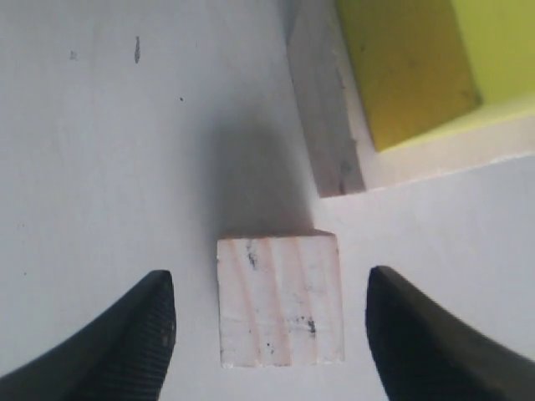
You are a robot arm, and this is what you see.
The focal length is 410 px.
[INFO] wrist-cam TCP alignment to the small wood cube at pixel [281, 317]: right 0.2 inches; down 1.1 inches
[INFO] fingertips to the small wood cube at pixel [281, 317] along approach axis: 1.0 inches
